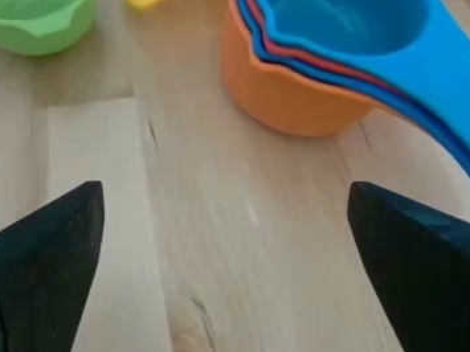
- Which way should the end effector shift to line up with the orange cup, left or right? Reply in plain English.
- Right, that's it.
